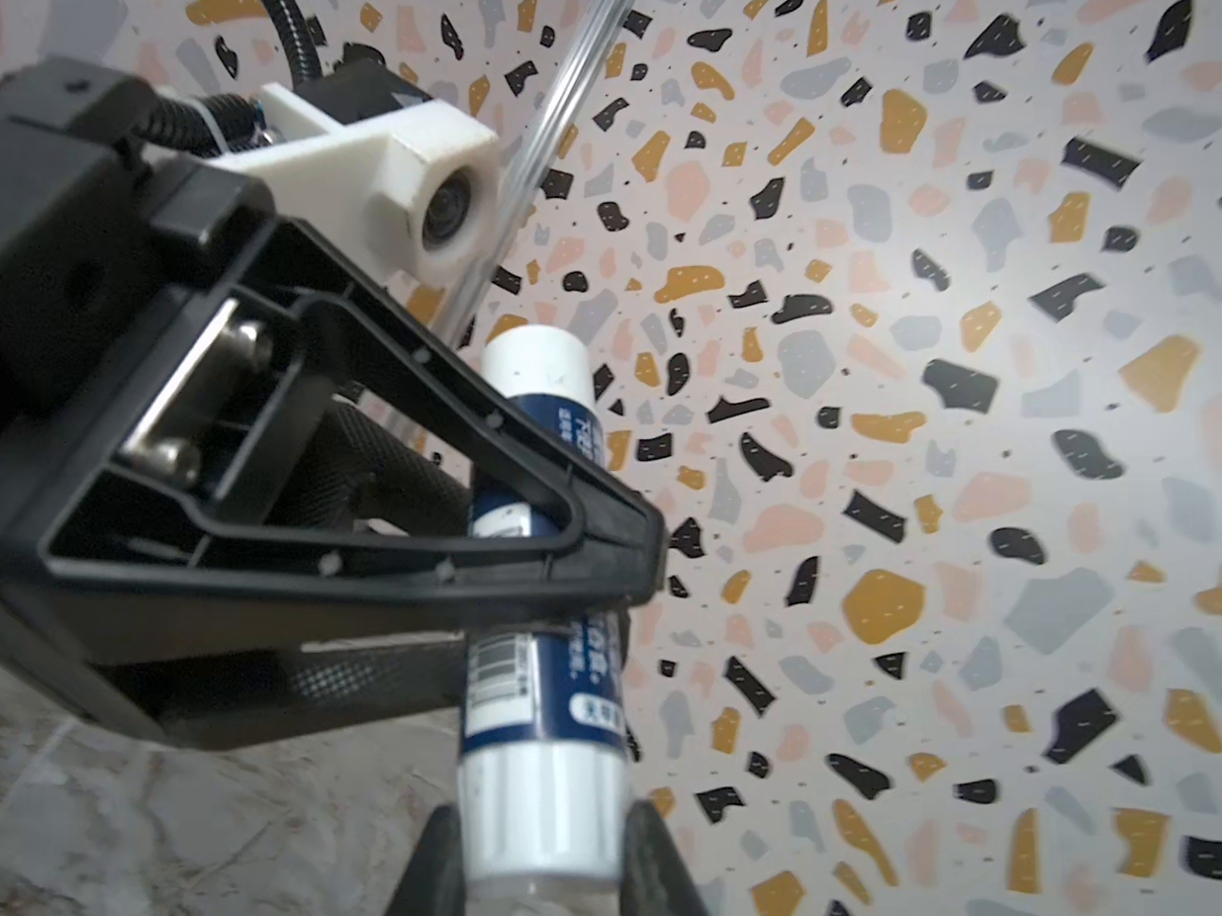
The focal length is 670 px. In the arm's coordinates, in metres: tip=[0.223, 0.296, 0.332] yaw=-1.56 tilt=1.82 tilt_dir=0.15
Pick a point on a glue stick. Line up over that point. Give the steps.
Glue stick: pixel (540, 691)
Where the gripper would land: (536, 837)
Error right in the image ≈ -0.009 m
Error up in the image ≈ 0.003 m
Image right, in the arm's axes = (cos(yaw), sin(yaw)) = (cos(-1.56), sin(-1.56)) = (0.011, -1.000)
Image up, in the arm's axes = (-sin(yaw), cos(yaw)) = (1.000, 0.011)
Move = error right · image right + error up · image up = -0.009 · (0.011, -1.000) + 0.003 · (1.000, 0.011) = (0.003, 0.009) m
Target = tip + move = (0.223, 0.296) + (0.003, 0.009) = (0.226, 0.305) m
Length of the move = √(0.003² + 0.009²) = 0.009 m
Lined up before the move (within 0.02 m)? 0.009 < 0.02, so yes
